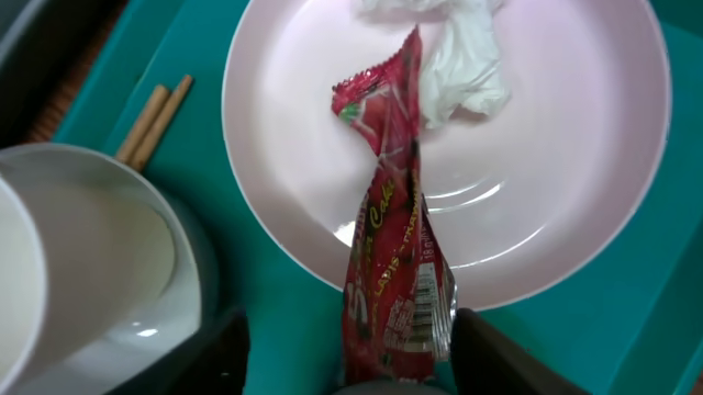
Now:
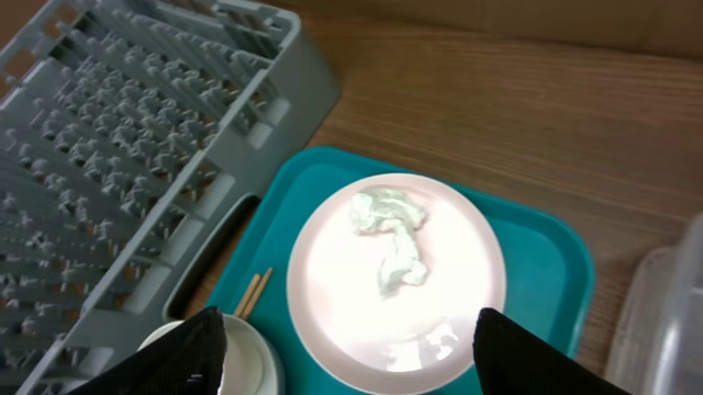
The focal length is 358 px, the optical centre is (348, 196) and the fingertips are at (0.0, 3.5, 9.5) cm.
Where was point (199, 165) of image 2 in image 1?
out of view
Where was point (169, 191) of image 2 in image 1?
out of view
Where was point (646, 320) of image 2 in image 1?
out of view
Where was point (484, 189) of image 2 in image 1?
out of view
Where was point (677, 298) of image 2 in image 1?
out of view
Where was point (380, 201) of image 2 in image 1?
out of view
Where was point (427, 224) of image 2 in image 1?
[505, 10]
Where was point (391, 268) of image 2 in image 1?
[445, 79]
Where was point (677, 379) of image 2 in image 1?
out of view
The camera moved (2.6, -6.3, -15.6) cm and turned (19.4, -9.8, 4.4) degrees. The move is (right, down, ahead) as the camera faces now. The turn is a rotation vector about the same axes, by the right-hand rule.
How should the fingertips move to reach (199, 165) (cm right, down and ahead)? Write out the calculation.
In image 1: out of view, so can't triangulate
Depth by eye ≈ 31.4 cm
Right of the camera = (x - centre x) · depth / focal length = (199 - 348) · 31.4 / 358 = -13.1 cm
Down from the camera = (y - centre y) · depth / focal length = (165 - 196) · 31.4 / 358 = -2.7 cm
Offset = (right, down, depth) - fingertips = (-13.1, -2.7, 31.4) - (0.0, 3.5, 9.5) = (-13.1, -6.2, 21.9) cm
Would the fingertips close on that exact spot? no
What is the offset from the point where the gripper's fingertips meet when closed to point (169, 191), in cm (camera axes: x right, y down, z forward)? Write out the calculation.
In image 1: out of view, so can't triangulate
Depth by eye ≈ 30.9 cm
Right of the camera ≈ -15.6 cm
Down from the camera ≈ -0.4 cm
Offset = (right, down, depth) - fingertips = (-15.6, -0.4, 30.9) - (0.0, 3.5, 9.5) = (-15.6, -3.9, 21.4) cm
Would the fingertips close on that exact spot? no
